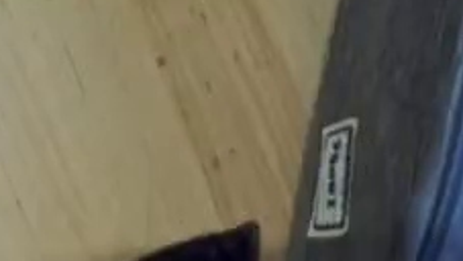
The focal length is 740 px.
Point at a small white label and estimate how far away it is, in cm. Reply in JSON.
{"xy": [331, 221], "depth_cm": 22.8}
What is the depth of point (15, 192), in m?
0.284
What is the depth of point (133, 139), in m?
0.285
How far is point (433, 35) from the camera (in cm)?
19.1
